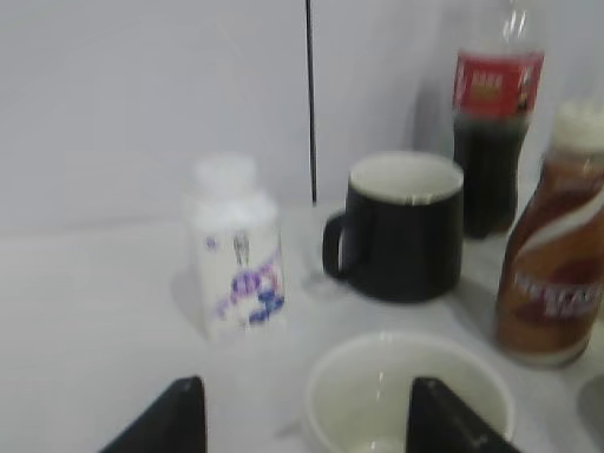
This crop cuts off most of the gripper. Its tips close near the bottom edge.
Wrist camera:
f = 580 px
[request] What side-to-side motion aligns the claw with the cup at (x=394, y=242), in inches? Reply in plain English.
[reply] The TCP must translate sideways to align with the cup at (x=394, y=242), by 2.6 inches right.
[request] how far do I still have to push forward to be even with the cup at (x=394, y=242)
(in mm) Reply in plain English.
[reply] For the fingertips to be even with the cup at (x=394, y=242), the arm must advance 281 millimeters.
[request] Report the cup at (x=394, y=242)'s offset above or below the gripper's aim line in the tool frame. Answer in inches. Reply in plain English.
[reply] The up/down offset of the cup at (x=394, y=242) from the tool axis, in the gripper's own frame, is 2.2 inches down.
